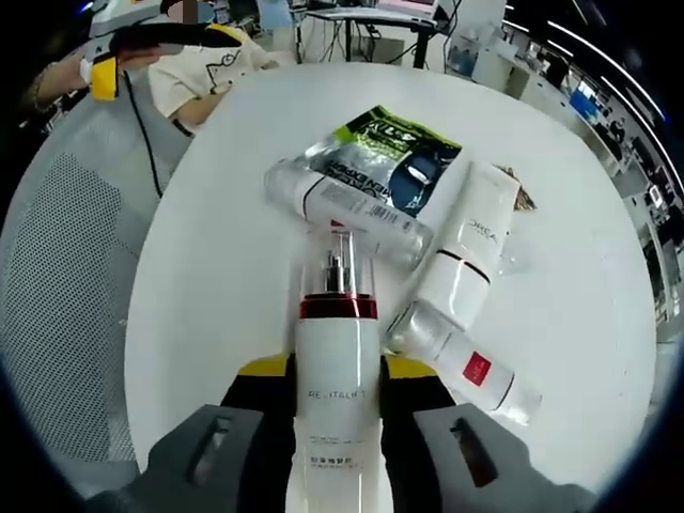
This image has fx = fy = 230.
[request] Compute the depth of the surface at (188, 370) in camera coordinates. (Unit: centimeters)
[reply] roughly 11.8 cm
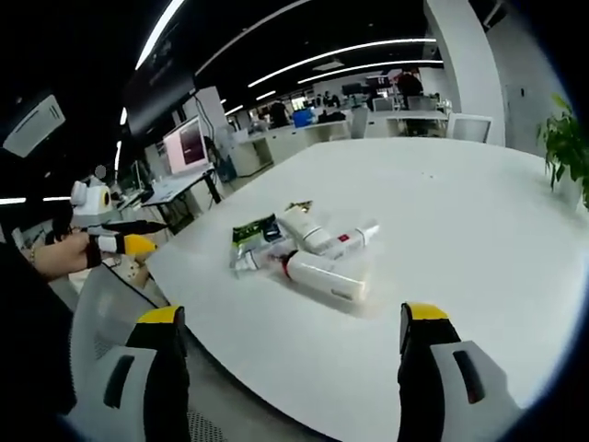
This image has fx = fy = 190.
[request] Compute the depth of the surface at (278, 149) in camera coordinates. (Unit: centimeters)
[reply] roughly 301.4 cm
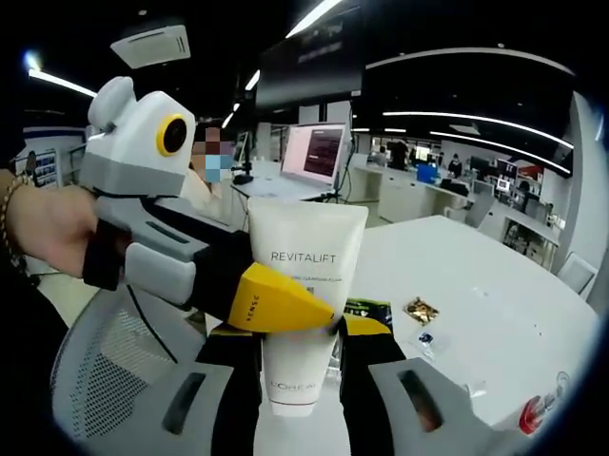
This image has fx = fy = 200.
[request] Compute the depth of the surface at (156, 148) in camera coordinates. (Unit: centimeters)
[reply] roughly 8.7 cm
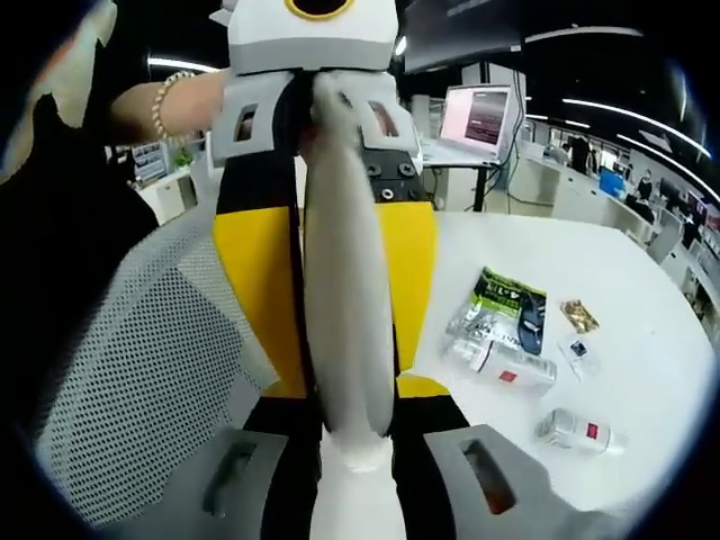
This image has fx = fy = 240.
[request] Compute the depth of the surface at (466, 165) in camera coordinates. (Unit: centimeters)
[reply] roughly 52.3 cm
